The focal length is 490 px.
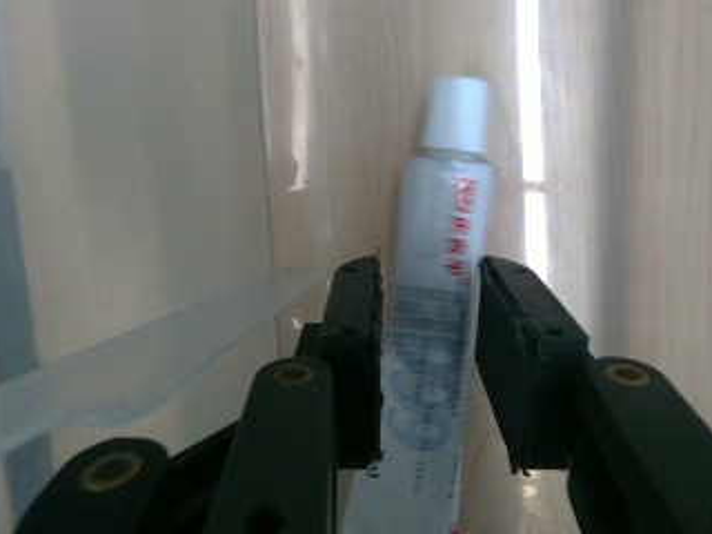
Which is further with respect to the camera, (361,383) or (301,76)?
(301,76)

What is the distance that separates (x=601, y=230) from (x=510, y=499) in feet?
0.265

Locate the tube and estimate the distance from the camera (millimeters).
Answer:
[434, 323], 94 millimeters

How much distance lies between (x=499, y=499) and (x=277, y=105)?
12.7 centimetres

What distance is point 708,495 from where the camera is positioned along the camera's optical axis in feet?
0.154

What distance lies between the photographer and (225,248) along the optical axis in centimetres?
13.7

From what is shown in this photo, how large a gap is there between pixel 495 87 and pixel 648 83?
39 millimetres

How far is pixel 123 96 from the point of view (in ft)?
0.444

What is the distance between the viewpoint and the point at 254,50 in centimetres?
13.0

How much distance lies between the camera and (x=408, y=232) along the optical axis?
9.5 centimetres

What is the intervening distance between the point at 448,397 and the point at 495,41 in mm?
90

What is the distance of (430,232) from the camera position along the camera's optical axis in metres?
0.093

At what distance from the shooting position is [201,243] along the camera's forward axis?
0.138 m

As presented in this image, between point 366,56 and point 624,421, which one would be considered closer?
point 624,421

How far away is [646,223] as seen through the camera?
0.402 feet

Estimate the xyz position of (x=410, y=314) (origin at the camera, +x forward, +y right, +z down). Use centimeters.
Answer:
(9.5, 1.1, 0.9)

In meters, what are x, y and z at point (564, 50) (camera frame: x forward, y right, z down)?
(0.120, 0.053, -0.056)
